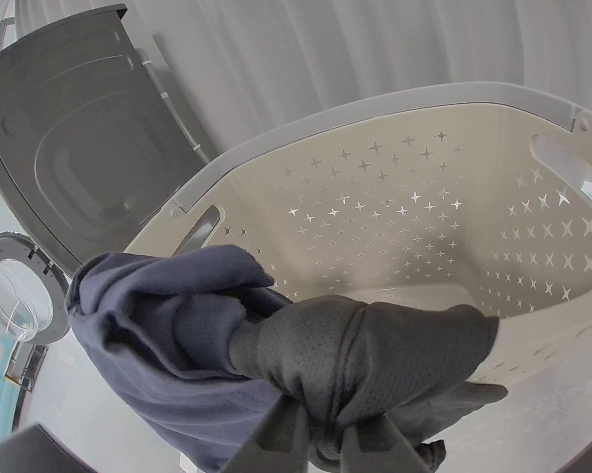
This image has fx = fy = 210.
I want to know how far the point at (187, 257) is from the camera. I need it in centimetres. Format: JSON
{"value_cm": 10.5}
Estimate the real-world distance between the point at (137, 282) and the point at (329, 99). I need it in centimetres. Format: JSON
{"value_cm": 59.6}
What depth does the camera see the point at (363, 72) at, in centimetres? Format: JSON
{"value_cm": 37.1}
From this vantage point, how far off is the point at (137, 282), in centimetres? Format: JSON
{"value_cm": 8.9}
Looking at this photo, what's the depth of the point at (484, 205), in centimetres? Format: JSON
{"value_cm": 20.7}
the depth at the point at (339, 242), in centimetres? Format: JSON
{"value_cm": 34.2}
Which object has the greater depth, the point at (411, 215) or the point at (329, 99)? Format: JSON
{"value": "point at (329, 99)"}
